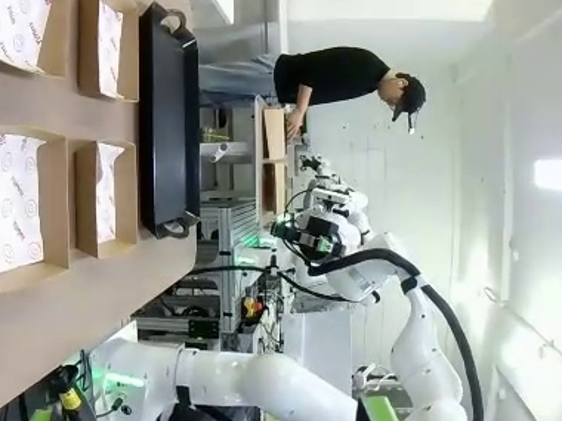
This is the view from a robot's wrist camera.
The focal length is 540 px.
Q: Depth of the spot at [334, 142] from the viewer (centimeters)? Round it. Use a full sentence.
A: The camera is separated from the spot at [334, 142] by 470 cm.
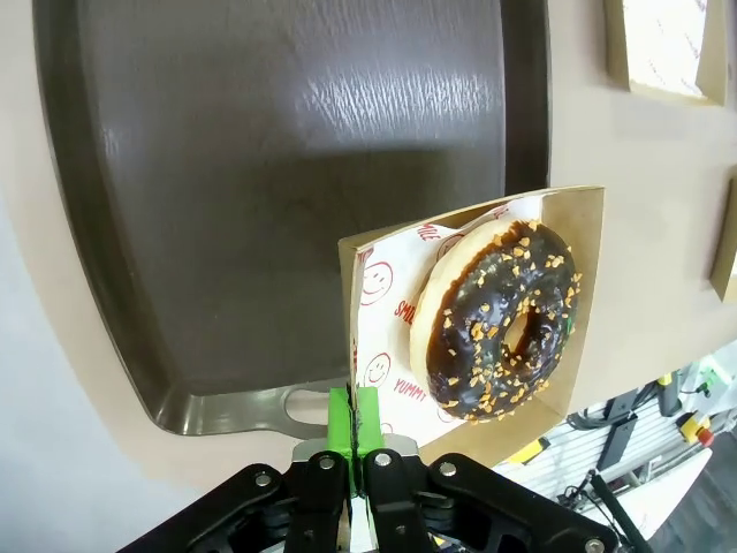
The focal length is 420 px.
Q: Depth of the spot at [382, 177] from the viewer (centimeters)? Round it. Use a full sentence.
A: The camera is separated from the spot at [382, 177] by 24 cm.
